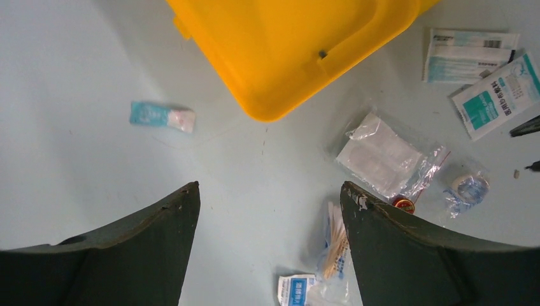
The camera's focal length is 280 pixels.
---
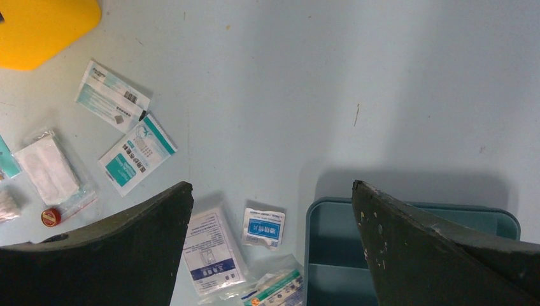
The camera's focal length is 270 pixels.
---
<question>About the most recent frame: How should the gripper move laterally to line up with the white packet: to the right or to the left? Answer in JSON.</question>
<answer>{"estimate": "left"}</answer>
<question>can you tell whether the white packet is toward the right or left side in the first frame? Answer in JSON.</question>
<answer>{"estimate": "right"}</answer>
